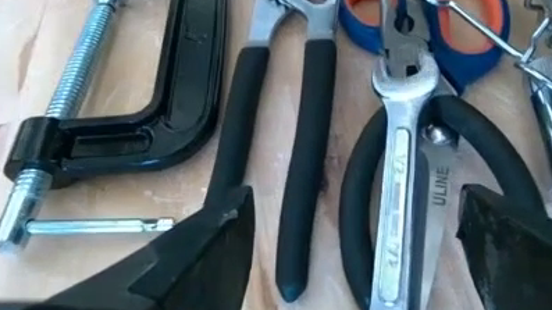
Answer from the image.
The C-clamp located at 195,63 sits 0.213 metres from the camera.
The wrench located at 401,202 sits 0.148 metres from the camera.
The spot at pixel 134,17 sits 0.257 metres from the camera.
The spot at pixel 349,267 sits 0.151 metres from the camera.
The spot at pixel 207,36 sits 0.222 metres from the camera.
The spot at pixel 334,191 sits 0.175 metres from the camera.
